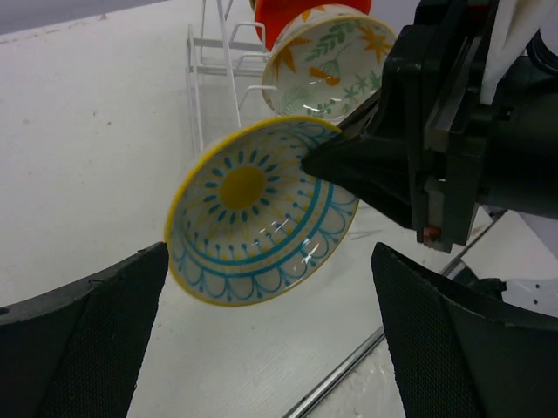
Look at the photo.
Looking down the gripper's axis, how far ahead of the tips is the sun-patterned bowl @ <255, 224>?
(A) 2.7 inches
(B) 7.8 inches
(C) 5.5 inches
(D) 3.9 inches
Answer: A
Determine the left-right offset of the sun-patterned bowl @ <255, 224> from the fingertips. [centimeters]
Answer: left: 1.2 centimeters
